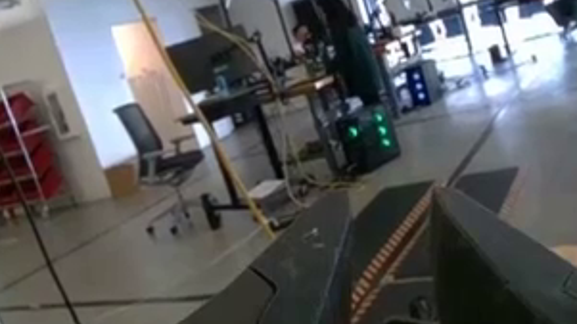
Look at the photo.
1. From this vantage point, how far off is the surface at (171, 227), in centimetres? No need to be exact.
488 cm
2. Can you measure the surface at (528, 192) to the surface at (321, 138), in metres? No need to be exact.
1.75 m
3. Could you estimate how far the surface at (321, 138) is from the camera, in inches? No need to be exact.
183 in
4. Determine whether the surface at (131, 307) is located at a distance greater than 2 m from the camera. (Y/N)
Y
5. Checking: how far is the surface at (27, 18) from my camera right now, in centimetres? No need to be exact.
579 cm
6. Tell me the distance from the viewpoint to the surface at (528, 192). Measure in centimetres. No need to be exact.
328 cm
